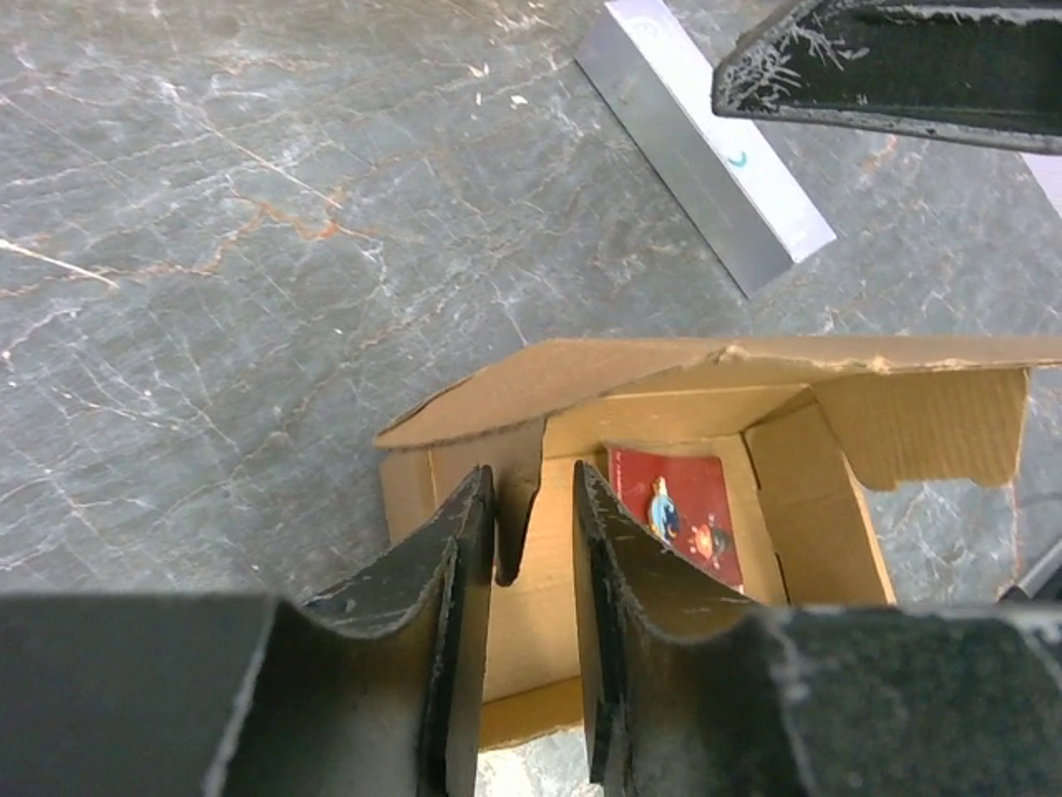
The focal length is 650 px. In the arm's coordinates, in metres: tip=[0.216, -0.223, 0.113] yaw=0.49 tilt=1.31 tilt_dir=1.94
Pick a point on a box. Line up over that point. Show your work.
Box: at (808, 419)
Spot straight below the gripper: (418, 560)
Gap right in the image: about 0.156 m
Gap up in the image: about 0.063 m
Image right, in the arm's axes = (cos(yaw), sin(yaw)) = (cos(0.49), sin(0.49)) = (0.882, 0.471)
Image up, in the arm's axes = (-sin(yaw), cos(yaw)) = (-0.471, 0.882)
Move = gap right * image right + gap up * image up = 0.156 * (0.882, 0.471) + 0.063 * (-0.471, 0.882) = (0.108, 0.129) m
Goal = tip + move = (0.216, -0.223) + (0.108, 0.129) = (0.324, -0.094) m
Length of the move = sqrt(0.108^2 + 0.129^2) = 0.168 m
Lined up before moving (within 0.02 m)? 0.168 >= 0.02, so no
